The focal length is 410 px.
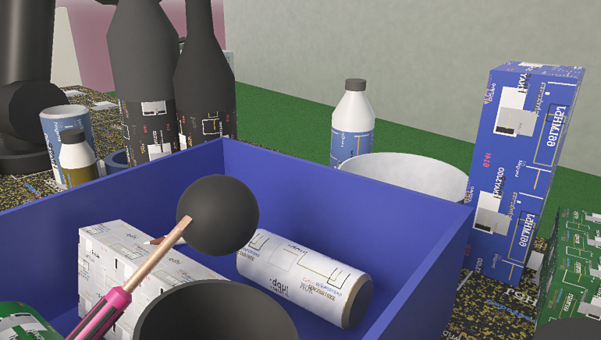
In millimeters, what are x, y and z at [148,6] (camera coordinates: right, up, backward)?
(-184, 198, -492)

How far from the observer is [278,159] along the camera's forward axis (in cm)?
44.9

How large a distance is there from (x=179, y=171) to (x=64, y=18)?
3.674ft

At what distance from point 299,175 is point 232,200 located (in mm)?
143

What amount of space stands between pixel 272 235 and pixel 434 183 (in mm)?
270

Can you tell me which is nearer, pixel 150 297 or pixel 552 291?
pixel 150 297

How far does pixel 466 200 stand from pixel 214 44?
13.27 inches

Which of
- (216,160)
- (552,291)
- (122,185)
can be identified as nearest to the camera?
(552,291)

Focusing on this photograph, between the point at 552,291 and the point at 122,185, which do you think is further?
the point at 122,185

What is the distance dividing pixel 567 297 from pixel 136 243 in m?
0.362

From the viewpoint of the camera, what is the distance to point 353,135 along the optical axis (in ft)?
1.928

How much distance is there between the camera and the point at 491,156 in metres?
0.405

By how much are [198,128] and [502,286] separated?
386 mm

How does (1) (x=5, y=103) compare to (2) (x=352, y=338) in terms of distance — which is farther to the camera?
(1) (x=5, y=103)

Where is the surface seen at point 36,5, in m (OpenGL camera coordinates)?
(-0.426, 0.265, -0.652)

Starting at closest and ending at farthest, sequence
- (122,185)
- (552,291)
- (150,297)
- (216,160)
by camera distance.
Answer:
(150,297) → (552,291) → (122,185) → (216,160)

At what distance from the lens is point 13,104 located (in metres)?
0.632

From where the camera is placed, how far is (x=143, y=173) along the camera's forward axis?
41.4 cm

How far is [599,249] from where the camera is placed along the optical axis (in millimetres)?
360

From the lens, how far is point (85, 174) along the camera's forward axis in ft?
1.800

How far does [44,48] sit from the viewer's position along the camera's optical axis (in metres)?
0.677

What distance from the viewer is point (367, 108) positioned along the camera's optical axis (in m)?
0.588

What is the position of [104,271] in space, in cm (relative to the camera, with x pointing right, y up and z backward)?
(-16.1, -8.4, -33.0)
